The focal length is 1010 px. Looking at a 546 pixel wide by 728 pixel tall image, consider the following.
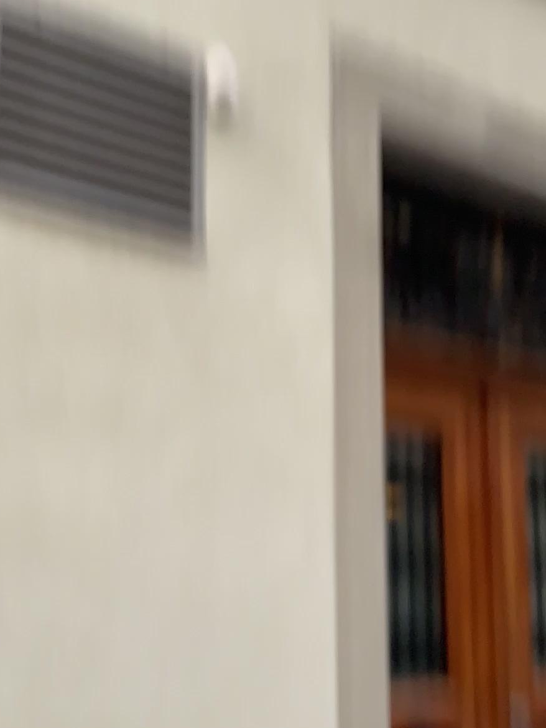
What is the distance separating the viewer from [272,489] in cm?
262

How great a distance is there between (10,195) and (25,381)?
1.39 ft

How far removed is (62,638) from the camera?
2183mm

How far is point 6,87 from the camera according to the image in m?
2.32

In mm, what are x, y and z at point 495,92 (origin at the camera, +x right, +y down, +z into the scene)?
(741, -899, 3442)

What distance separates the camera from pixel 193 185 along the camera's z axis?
8.53ft

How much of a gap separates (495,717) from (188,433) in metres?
1.74

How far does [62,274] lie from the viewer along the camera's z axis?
2315mm

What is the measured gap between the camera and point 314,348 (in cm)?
278

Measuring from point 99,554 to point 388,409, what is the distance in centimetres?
141

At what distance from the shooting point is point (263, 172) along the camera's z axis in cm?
275

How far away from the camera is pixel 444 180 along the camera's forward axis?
3.56 meters

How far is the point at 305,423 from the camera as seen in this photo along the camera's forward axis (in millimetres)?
2726

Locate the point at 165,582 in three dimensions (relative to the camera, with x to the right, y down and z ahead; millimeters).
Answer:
(-257, 520, 2374)

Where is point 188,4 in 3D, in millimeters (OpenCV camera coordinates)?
(-221, -933, 2679)
